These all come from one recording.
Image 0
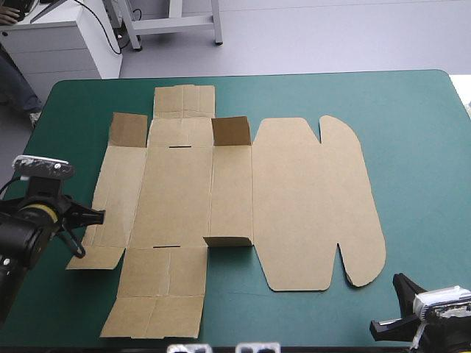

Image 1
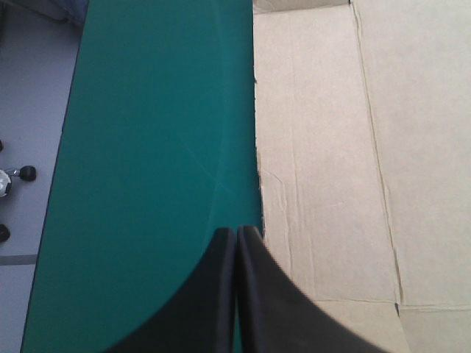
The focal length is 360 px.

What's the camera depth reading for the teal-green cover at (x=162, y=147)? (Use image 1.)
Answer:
35.4 centimetres.
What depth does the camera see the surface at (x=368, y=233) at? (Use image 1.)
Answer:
27.8 centimetres.
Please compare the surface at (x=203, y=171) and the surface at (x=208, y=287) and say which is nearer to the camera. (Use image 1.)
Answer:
The surface at (x=208, y=287).
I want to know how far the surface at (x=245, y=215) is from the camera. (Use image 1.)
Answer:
30.9 centimetres.
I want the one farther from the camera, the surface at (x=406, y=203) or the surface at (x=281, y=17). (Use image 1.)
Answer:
The surface at (x=281, y=17).
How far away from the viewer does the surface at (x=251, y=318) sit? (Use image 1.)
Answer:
7.0 centimetres.
